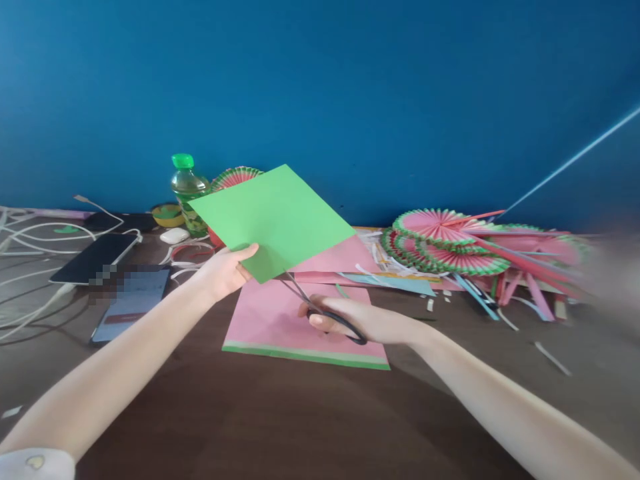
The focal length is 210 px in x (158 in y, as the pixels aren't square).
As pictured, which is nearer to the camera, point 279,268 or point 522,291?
point 279,268

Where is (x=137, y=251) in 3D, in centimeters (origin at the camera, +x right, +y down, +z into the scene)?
(-35.3, 2.9, 34.9)

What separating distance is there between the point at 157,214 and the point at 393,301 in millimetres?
491

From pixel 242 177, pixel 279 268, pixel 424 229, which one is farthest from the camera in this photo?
pixel 424 229

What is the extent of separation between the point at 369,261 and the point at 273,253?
0.23 metres

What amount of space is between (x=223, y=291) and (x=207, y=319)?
7.7 cm

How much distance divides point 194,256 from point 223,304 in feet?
0.53

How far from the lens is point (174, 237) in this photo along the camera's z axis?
37.8cm

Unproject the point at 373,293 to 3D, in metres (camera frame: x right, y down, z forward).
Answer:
(0.086, 0.121, 0.386)

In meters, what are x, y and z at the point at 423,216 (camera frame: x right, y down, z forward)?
(0.200, -0.062, 0.487)

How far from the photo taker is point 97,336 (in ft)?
0.71

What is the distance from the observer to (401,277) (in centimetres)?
42.9

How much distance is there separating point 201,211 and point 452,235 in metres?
0.42

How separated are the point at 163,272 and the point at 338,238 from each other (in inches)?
11.84

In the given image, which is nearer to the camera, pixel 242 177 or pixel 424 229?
pixel 242 177

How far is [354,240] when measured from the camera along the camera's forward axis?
0.49m

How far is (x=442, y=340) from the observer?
9.32 inches

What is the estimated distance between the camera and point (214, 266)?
0.23m

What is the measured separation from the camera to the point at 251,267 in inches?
10.81

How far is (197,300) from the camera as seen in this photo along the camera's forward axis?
0.686ft

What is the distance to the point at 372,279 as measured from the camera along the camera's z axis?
0.40 meters

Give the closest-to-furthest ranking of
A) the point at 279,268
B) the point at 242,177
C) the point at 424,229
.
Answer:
1. the point at 279,268
2. the point at 242,177
3. the point at 424,229
